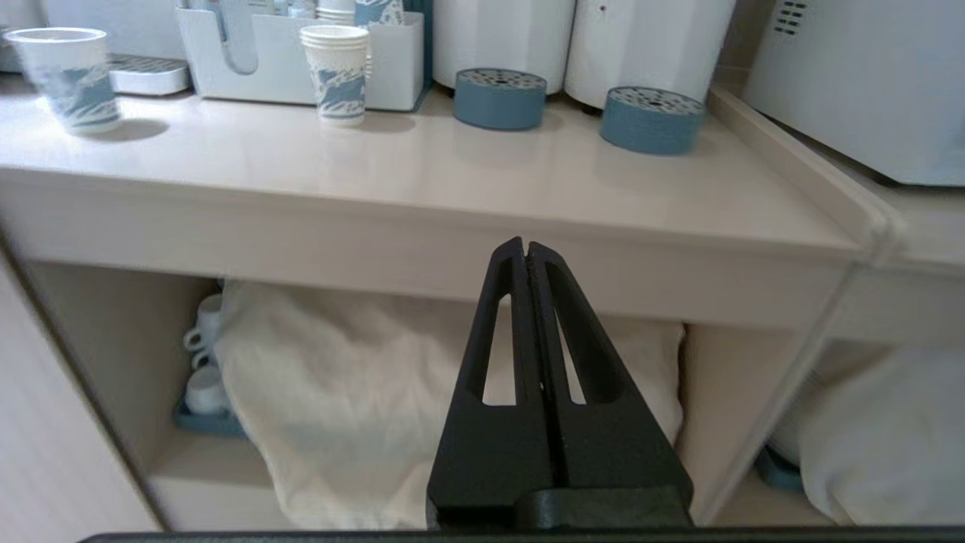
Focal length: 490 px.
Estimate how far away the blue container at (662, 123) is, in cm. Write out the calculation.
Real size: about 11.4 cm
Edge pixels: (603, 110), (697, 132)
Size in pixels = sqrt((697 - 603)^2 + (132 - 110)^2) = 97 px
Distance from the camera = focal length * real size / size in pixels = 490 * 11.4 / 97 = 57.6 cm
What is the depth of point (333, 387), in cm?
72.8
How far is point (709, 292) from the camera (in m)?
0.466
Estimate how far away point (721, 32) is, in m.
0.637
